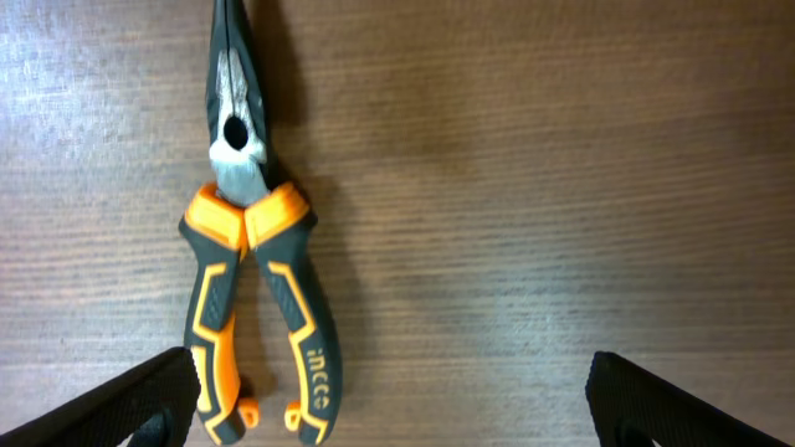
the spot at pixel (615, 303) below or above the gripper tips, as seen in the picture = above
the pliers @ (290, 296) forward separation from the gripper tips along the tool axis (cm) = 4
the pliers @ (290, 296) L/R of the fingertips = left
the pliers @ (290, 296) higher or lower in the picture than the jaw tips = higher
